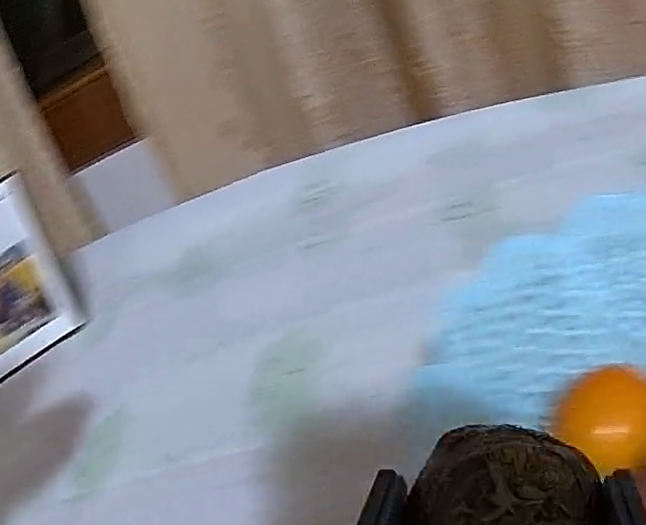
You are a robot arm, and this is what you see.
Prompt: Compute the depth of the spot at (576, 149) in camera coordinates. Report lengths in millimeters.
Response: 409 mm or so.

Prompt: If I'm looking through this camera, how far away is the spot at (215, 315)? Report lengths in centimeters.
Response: Depth: 40.7 cm.

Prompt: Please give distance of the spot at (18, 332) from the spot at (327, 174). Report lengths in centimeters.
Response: The distance is about 29.6 cm.

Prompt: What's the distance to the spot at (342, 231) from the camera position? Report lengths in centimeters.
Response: The camera is 43.0 cm from the spot at (342, 231).

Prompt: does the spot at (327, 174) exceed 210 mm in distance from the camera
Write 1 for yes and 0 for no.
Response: 1

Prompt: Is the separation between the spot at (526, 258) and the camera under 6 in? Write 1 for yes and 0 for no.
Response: 0

